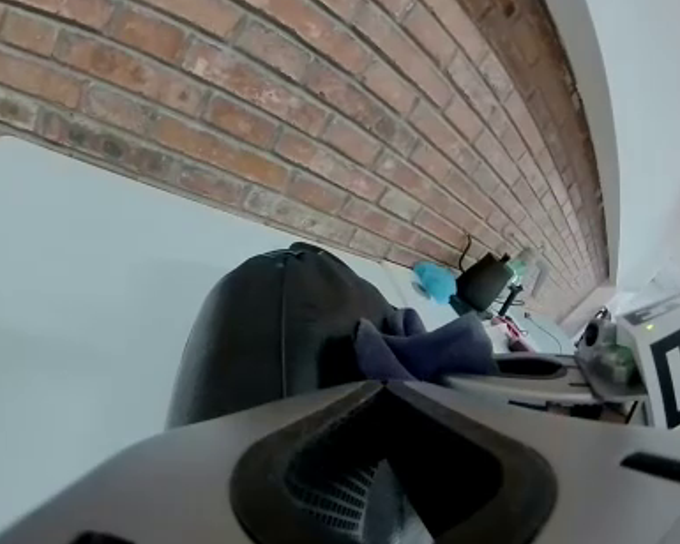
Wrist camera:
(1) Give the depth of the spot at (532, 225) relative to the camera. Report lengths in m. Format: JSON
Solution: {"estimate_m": 0.824}
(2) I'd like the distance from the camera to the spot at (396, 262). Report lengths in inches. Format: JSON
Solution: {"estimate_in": 28.1}
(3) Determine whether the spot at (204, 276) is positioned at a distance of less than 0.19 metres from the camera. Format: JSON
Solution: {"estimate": false}
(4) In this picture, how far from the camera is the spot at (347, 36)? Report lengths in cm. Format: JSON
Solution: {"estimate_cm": 32.2}
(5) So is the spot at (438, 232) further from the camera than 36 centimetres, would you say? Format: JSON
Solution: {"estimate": true}
